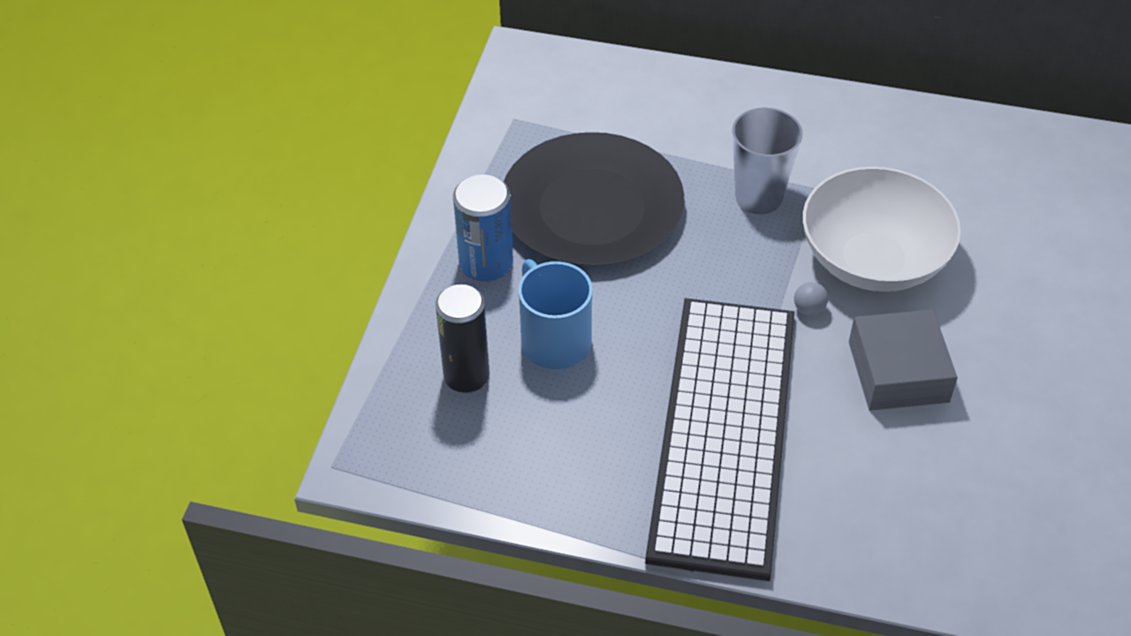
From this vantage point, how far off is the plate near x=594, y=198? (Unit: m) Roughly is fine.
1.9 meters
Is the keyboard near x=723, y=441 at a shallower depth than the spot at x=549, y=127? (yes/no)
Yes
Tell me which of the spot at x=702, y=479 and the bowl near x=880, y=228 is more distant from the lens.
The bowl near x=880, y=228
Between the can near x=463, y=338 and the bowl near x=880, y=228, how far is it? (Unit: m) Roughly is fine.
0.6 meters
